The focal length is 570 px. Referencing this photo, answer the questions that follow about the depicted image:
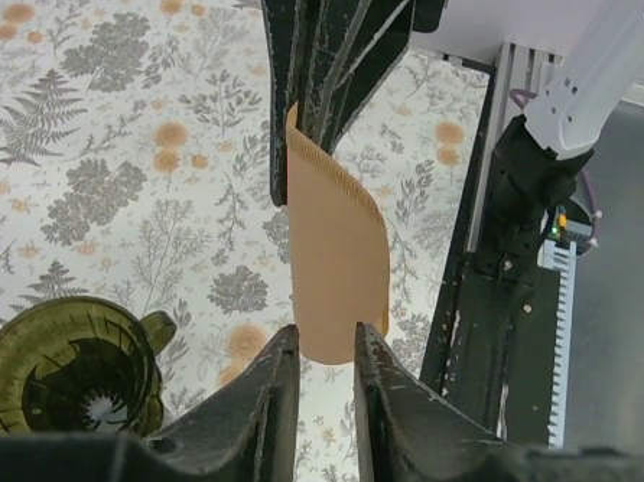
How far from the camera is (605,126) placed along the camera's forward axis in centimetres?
78.4

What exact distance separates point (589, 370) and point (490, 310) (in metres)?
0.121

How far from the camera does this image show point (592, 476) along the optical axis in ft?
0.102

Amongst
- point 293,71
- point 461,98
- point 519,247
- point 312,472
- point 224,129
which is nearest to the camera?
point 293,71

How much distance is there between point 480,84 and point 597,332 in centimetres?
38.3

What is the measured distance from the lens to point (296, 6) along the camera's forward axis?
0.159 m

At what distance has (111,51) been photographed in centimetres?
76.9

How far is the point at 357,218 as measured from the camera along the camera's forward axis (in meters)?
0.147

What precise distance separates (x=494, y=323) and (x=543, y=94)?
241 mm

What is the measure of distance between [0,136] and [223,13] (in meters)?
0.348

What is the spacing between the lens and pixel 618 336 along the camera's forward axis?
615 mm

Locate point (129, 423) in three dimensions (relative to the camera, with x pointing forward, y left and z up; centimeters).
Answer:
(38.4, 13.2, -12.5)

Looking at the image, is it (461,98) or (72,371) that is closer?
(72,371)

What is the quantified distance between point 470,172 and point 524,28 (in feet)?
0.890

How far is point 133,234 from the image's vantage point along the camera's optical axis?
2.059 ft

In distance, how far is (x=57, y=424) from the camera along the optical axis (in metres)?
0.375

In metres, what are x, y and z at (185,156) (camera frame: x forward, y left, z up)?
(0.690, 0.164, 0.101)

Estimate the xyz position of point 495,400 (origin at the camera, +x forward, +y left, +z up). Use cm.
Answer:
(56.3, -17.6, -16.2)

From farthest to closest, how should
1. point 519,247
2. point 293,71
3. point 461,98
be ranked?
1. point 461,98
2. point 519,247
3. point 293,71

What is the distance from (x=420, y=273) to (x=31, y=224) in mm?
433

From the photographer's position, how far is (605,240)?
2.242ft

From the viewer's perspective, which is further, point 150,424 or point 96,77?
point 96,77

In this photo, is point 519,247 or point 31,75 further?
point 31,75
